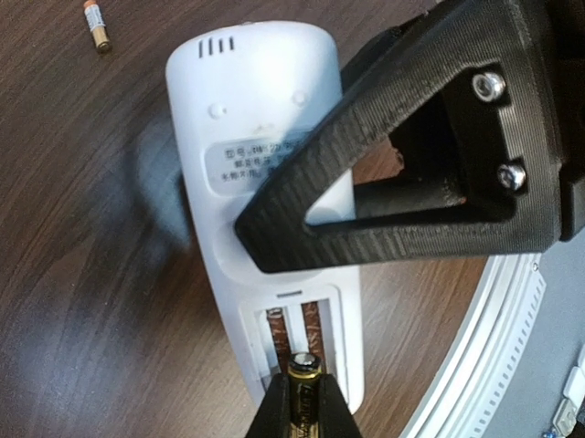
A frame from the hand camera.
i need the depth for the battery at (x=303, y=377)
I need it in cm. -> Approximately 8.7 centimeters.
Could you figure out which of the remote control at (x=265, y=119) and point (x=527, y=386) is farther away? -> Point (x=527, y=386).
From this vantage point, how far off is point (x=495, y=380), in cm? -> Approximately 25.7 centimeters.
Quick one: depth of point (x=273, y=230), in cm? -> Approximately 6.5 centimeters.
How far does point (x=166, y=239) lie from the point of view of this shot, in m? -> Approximately 0.157 meters.
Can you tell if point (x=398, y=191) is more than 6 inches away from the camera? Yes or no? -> No.
